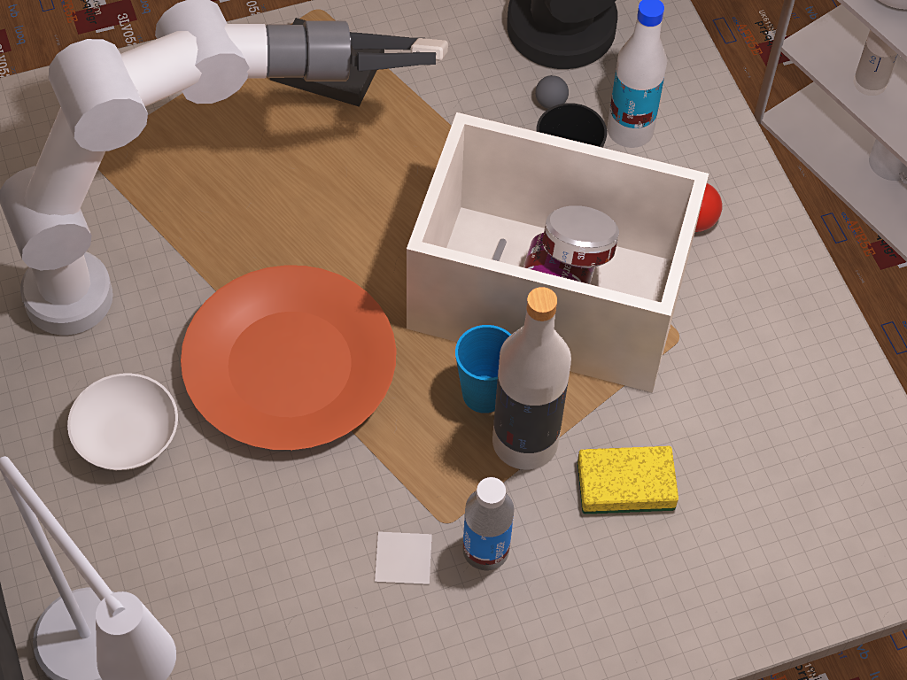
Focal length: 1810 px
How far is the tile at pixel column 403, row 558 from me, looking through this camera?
approx. 2.00m
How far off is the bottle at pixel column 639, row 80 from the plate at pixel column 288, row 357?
approx. 0.54m
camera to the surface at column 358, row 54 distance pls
approx. 2.01m
